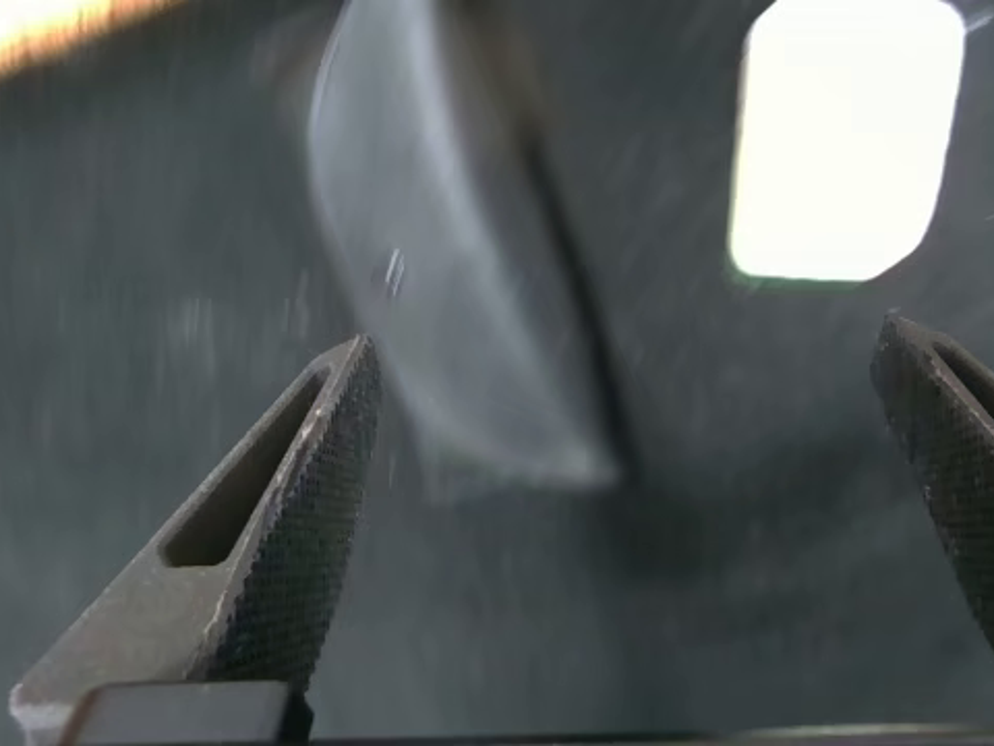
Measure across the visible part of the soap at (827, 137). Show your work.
Physical size ~ 7.6 cm
Endpoints: (735, 131), (947, 147)
Apparent size = sqrt((947 - 735)**2 + (147 - 131)**2) = 213 px
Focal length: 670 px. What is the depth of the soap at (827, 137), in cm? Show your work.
Depth = focal length * physical size / apparent size = 670 * 7.6 / 213 = 23.9 cm
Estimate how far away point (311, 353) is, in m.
0.24
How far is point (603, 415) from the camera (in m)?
0.25
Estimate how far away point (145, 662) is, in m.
0.06
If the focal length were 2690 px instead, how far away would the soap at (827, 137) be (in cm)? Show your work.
Depth = focal length * physical size / apparent size = 2690 * 7.6 / 213 = 96.0 cm
